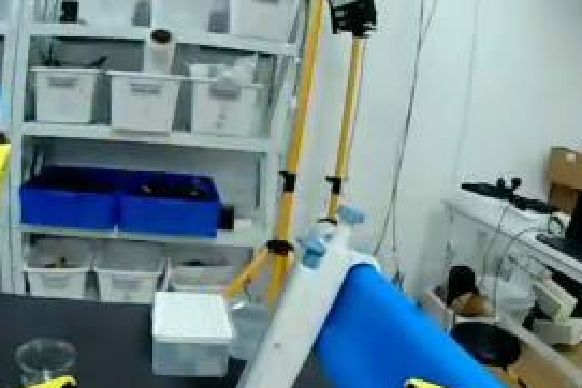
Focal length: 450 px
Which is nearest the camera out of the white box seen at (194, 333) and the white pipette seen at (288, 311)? the white pipette
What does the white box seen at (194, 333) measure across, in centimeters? 10.9 cm
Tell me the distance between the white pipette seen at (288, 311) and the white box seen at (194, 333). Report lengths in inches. 12.3 in
